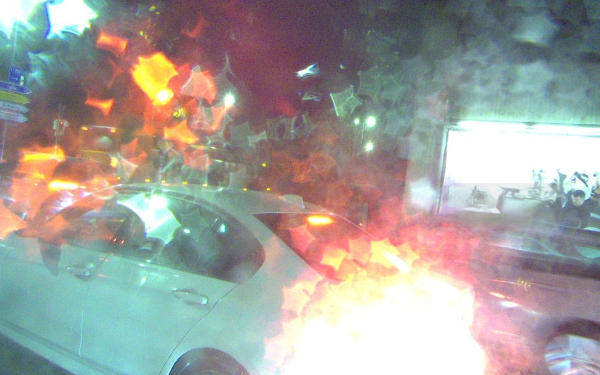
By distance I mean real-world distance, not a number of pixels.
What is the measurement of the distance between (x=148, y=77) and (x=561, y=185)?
6235 centimetres

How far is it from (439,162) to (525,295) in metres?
7.06

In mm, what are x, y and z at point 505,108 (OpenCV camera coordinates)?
(4744, -1750, 10227)

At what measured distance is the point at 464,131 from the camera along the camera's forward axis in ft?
34.6

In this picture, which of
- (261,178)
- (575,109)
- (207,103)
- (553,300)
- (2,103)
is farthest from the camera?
(207,103)

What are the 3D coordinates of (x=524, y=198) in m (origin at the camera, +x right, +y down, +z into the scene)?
(4.98, 0.23, 9.82)

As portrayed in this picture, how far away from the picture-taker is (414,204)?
440 inches

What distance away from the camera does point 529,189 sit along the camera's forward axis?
32.2ft

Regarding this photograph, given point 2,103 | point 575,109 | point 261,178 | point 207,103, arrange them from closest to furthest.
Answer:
point 575,109, point 2,103, point 261,178, point 207,103

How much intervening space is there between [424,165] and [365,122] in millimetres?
28257

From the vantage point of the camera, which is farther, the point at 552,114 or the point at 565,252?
the point at 552,114

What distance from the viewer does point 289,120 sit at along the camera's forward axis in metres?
28.2

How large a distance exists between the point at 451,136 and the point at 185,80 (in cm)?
5567

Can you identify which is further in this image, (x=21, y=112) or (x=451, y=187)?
(x=21, y=112)

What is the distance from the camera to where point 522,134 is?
9929 millimetres

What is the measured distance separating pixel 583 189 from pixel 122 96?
1569 inches

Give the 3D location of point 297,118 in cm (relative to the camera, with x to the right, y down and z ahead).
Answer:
(-12, -431, 2916)

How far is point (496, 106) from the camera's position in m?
10.3

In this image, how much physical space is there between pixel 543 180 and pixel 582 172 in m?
0.73

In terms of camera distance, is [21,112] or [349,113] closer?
[21,112]

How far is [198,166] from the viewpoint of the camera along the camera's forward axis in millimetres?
30497

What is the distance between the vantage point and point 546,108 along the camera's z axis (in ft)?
32.2

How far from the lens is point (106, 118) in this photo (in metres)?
41.2
